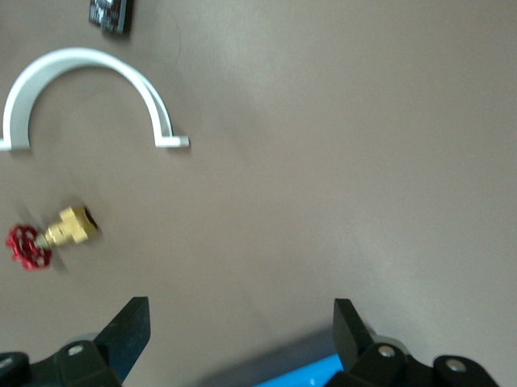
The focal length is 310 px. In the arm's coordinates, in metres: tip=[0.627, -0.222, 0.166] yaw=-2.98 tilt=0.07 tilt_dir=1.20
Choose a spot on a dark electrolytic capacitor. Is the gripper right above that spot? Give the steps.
Dark electrolytic capacitor: at (111, 15)
Going straight down, the gripper lands at: (257, 231)
Gap right in the picture ≈ -0.126 m
Gap up in the picture ≈ 0.211 m
Picture right, in the arm's axes = (cos(yaw), sin(yaw)) = (cos(-2.98), sin(-2.98)) = (-0.987, -0.161)
Picture up, in the arm's axes = (-sin(yaw), cos(yaw)) = (0.161, -0.987)
Move = gap right × picture right + gap up × picture up = -0.126 × (-0.987, -0.161) + 0.211 × (0.161, -0.987) = (0.158, -0.188) m
Target = tip + move = (0.627, -0.222) + (0.158, -0.188) = (0.785, -0.410) m
Length of the move = √(0.158² + (-0.188)²) = 0.246 m
Lined up (within 0.02 m)? 0.246 ≥ 0.02, so no
